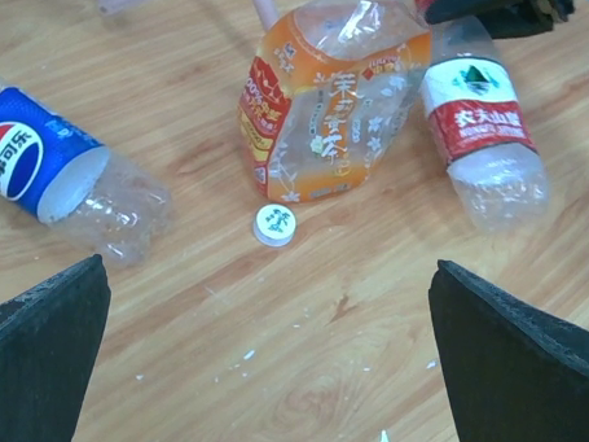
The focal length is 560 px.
When resizing the outline of the bottle @ (22, 149) to match the white cap @ (273, 226), would a scale factor above 1 be an error? Answer: Yes.
In which direction, rightward or leftward from the camera, would a sideways sweep of the bottle @ (22, 149) bring it into contact with the white cap @ (273, 226)? Answer: Rightward.
For the bottle @ (22, 149) to come early in a sideways sweep across the picture, which side should the sweep start on, left or right? Answer: Left.
